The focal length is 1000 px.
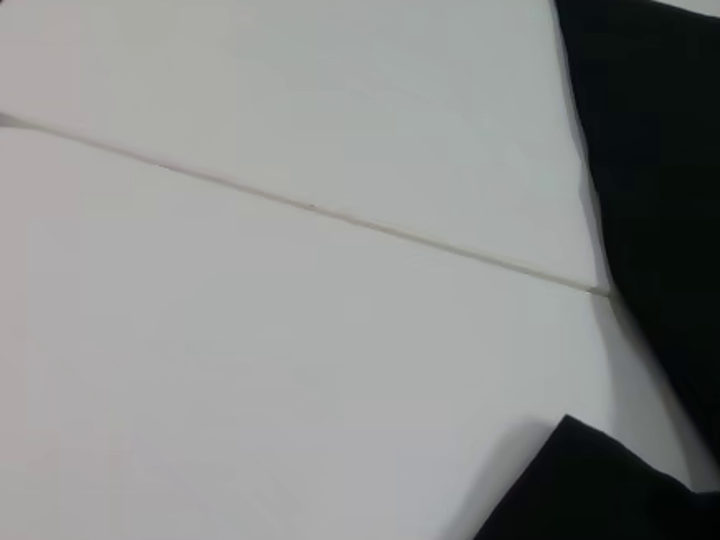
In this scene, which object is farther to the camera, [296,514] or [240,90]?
[240,90]

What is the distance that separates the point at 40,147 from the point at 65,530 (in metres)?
0.151

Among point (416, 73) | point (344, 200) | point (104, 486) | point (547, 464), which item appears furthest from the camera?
point (416, 73)

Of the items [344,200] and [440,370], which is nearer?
[440,370]

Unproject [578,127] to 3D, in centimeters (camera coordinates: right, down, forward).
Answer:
(10.0, -6.5, 46.8)

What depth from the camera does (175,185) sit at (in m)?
0.335

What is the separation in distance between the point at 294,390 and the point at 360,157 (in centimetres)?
13.4

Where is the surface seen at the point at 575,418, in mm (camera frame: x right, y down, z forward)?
(64, 44, 301)

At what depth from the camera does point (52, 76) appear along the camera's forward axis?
14.23 inches

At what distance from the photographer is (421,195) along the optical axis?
14.86 inches

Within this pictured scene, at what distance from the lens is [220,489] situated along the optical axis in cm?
24.2

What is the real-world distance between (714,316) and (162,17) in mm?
249

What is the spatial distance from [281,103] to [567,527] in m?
0.207

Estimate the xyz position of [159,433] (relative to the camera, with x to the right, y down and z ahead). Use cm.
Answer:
(-5.0, 4.1, 25.0)

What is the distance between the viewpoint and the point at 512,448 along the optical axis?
0.940 ft

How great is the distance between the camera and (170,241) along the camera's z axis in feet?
1.021

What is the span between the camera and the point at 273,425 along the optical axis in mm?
264

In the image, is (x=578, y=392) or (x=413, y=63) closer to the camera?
(x=578, y=392)

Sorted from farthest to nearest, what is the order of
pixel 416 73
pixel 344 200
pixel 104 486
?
pixel 416 73
pixel 344 200
pixel 104 486

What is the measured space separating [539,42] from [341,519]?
0.351m

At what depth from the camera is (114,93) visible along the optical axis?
0.366m

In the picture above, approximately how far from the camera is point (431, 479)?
267 mm

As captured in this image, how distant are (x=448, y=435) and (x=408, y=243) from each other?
9.0 cm
